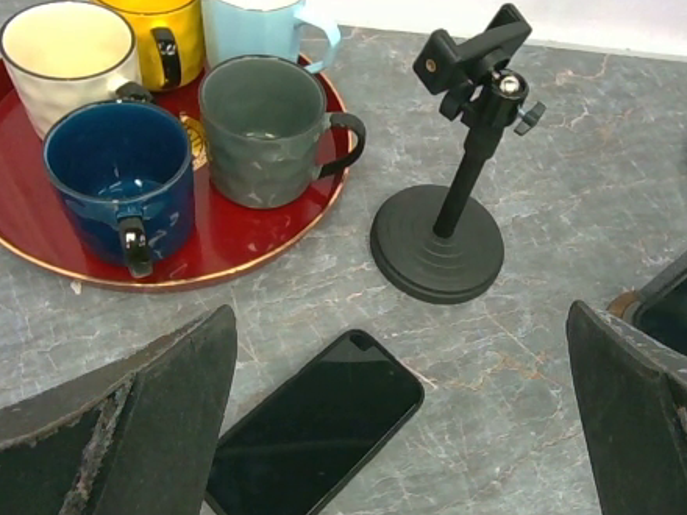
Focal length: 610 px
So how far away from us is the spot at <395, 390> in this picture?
42.4 cm.
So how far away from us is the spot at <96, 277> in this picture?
43.8 cm.
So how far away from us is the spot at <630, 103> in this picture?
65.1 cm.
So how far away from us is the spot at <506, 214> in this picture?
53.6 cm.
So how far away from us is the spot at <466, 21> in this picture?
69.2 cm.
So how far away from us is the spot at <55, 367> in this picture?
41.5 cm.
